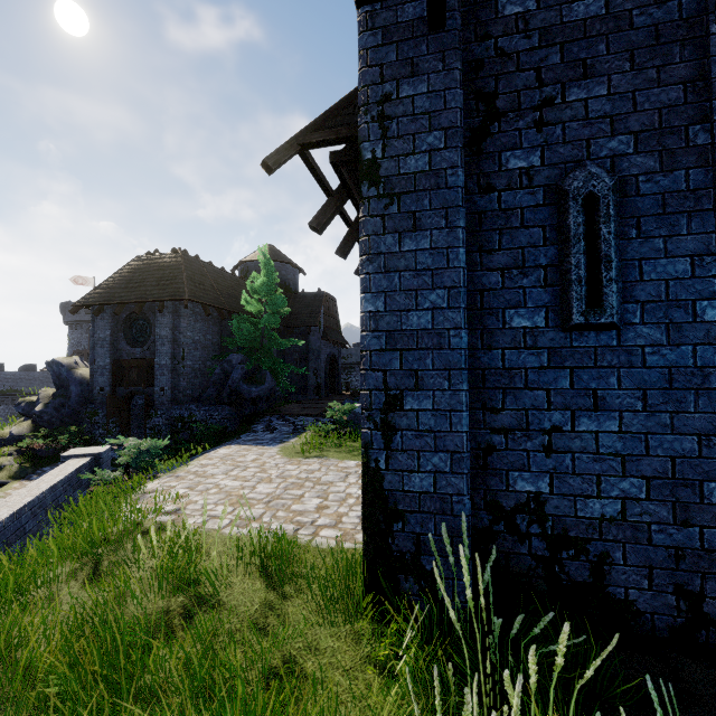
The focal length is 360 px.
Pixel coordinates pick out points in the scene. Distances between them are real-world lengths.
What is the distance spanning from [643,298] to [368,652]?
3758 mm

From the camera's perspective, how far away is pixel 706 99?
9.96 ft

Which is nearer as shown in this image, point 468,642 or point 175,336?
point 468,642

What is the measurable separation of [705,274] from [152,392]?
20.9m

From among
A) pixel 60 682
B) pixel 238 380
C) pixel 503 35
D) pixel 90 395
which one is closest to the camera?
pixel 60 682

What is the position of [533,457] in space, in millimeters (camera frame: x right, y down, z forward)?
(1594, 902, 3260)

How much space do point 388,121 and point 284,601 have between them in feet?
15.9

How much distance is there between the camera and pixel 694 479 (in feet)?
9.75

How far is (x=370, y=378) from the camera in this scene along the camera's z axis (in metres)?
3.42

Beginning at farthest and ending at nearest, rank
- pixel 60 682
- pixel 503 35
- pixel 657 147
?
pixel 503 35, pixel 657 147, pixel 60 682

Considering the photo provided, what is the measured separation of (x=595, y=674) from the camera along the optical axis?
8.57 feet

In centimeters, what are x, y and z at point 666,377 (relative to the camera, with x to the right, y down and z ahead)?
(262, 17, 304)

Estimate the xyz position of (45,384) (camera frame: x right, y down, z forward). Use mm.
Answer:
(-38895, 3270, 44531)

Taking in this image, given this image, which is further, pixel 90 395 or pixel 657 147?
pixel 90 395

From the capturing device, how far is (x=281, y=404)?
2469 cm

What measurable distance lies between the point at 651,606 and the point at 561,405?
180 cm

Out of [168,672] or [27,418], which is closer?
[168,672]

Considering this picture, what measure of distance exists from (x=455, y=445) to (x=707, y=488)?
2.04 meters

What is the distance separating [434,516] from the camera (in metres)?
3.24

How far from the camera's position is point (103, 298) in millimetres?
19047

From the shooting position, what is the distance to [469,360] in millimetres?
3416

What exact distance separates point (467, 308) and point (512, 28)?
2.70m

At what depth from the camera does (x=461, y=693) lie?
8.04 ft
